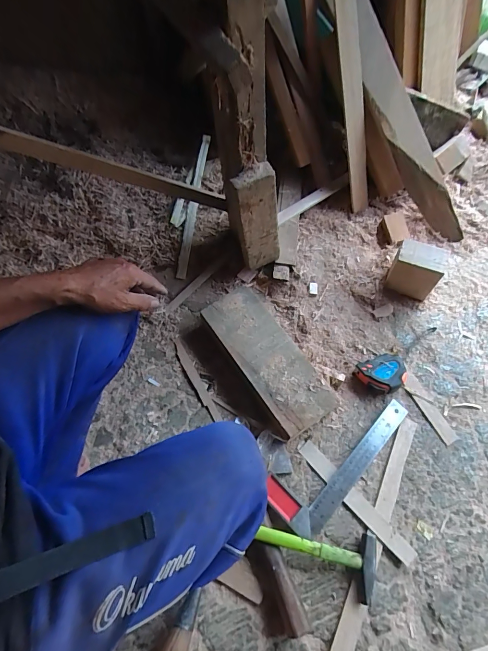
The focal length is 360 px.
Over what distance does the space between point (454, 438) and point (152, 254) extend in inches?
29.04

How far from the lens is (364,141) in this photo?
807mm

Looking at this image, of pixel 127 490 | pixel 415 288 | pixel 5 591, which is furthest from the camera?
pixel 415 288

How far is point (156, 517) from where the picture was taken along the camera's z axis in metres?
0.376

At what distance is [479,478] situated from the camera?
64.1cm

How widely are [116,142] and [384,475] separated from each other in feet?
3.208

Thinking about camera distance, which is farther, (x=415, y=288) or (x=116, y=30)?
(x=116, y=30)

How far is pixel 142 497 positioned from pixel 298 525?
0.320 meters

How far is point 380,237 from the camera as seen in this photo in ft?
2.909

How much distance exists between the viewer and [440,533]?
1.968 ft

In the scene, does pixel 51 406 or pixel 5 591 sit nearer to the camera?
pixel 5 591

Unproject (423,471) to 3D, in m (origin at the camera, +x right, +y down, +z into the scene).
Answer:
(0.319, 0.259, 0.648)

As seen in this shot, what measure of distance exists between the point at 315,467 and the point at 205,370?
0.910 feet

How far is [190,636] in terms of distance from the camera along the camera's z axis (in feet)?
1.683

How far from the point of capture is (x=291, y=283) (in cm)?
82.5

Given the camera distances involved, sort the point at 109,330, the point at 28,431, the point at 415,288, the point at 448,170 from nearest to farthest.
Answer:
the point at 28,431 → the point at 109,330 → the point at 415,288 → the point at 448,170

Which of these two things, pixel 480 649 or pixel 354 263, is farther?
pixel 354 263

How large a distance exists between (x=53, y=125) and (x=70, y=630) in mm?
1040

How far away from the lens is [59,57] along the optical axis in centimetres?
89.8

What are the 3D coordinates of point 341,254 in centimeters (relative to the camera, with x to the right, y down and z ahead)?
(23.7, -17.3, 88.2)

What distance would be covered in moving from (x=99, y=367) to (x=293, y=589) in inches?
17.18

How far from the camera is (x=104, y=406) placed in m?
0.724

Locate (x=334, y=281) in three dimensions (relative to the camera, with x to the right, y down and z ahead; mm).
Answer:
(209, -103, 847)
